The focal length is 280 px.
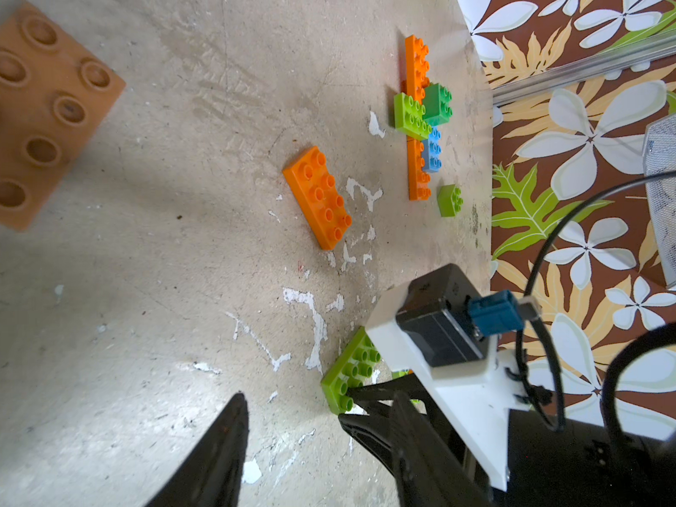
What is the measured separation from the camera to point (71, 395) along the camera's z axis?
0.333 feet

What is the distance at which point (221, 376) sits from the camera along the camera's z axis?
0.490ft

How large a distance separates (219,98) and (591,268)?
779mm

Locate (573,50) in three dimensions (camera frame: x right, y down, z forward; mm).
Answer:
(517, -419, 652)

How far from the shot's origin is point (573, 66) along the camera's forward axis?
2.251 ft

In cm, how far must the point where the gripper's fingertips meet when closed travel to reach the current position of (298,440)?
12.5

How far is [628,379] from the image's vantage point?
590mm

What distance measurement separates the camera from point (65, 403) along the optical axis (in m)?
0.100

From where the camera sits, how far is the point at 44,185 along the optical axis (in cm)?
8.8

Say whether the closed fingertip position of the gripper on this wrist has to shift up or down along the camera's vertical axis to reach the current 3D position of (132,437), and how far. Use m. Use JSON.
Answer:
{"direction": "down", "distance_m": 0.024}

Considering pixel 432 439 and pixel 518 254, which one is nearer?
pixel 432 439

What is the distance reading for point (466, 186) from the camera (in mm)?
529

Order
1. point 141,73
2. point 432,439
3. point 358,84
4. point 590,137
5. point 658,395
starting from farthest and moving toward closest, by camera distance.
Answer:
point 590,137
point 658,395
point 358,84
point 141,73
point 432,439

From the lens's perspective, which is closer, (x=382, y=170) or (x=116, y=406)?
(x=116, y=406)

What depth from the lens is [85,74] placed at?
94mm

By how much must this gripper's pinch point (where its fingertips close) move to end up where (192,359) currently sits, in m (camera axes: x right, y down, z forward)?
(-0.067, 0.000, 0.042)

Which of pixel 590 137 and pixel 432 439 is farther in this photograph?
pixel 590 137

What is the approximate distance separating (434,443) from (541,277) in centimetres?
75.8

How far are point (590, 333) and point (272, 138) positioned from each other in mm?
756

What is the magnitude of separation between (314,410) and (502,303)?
0.505ft

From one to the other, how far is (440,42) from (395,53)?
175 millimetres

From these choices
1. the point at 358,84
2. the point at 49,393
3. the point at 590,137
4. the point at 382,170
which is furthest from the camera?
the point at 590,137

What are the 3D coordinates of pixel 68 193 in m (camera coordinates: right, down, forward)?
(-0.101, -0.021, 0.100)

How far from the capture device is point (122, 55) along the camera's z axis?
0.369 ft

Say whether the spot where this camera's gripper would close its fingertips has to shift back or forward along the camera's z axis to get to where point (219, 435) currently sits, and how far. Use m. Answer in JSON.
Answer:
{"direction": "back", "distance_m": 0.022}

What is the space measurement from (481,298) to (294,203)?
12.4 centimetres

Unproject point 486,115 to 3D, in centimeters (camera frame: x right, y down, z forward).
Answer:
(33.6, -29.6, 66.6)
